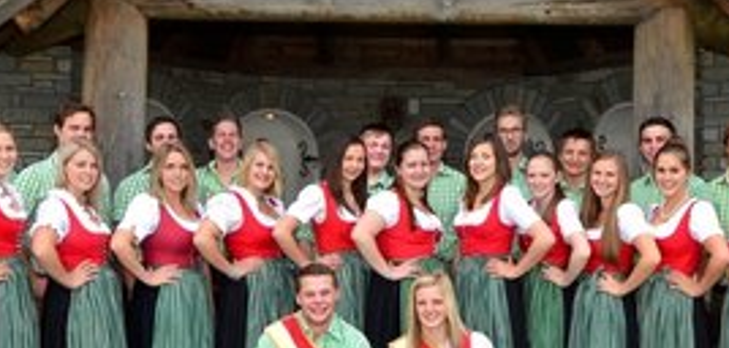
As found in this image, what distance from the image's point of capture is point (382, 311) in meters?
5.85

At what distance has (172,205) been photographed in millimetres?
5599

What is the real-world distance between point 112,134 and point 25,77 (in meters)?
2.24

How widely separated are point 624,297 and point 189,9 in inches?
106

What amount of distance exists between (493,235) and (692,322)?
87 cm

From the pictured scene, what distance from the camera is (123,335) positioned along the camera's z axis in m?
5.55

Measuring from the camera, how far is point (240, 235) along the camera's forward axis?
5694 mm

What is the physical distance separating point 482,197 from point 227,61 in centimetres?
606

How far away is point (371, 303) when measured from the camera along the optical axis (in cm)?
587

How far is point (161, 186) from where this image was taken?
5621 mm

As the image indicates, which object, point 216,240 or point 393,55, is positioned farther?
point 393,55

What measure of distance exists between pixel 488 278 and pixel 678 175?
906 millimetres

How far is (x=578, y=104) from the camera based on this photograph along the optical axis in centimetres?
1109

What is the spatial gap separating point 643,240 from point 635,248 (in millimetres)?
117

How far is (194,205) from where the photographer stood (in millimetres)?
5700

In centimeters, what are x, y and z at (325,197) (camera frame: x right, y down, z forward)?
(-17, 10, 583)

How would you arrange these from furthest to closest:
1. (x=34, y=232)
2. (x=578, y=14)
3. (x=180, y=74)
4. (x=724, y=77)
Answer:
(x=180, y=74), (x=724, y=77), (x=578, y=14), (x=34, y=232)

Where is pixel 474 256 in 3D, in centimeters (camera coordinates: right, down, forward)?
(46, 35, 576)

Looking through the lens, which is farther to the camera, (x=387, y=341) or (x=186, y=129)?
(x=186, y=129)

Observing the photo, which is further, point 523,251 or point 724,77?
point 724,77

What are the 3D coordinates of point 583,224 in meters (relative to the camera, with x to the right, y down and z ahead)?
(0.91, 0.21, 5.68)

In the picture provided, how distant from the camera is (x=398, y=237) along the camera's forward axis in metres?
5.69

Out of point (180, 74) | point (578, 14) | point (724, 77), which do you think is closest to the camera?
point (578, 14)
